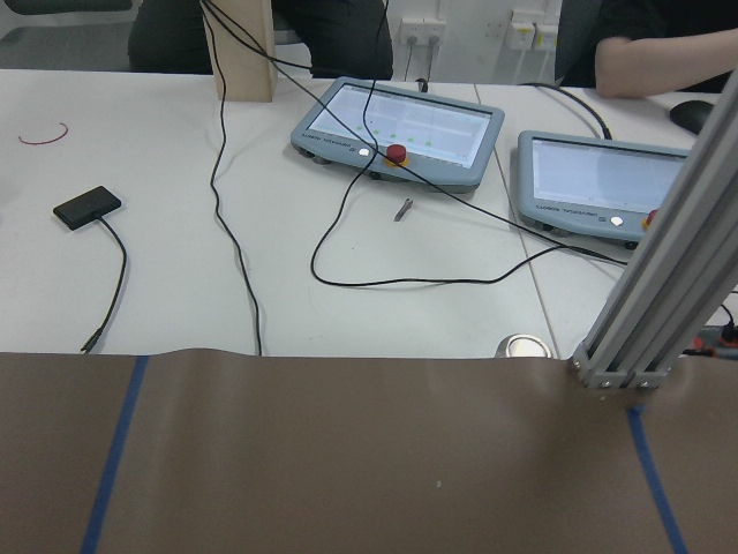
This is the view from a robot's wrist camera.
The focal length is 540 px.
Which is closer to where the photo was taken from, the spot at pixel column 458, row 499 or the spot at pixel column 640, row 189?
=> the spot at pixel column 458, row 499
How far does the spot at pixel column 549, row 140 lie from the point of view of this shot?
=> 83.4 centimeters
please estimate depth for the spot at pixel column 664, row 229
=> 33.6 centimeters
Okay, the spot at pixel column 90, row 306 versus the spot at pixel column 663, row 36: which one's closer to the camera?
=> the spot at pixel column 90, row 306
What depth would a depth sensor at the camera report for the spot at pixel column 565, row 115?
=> 94.5 centimeters
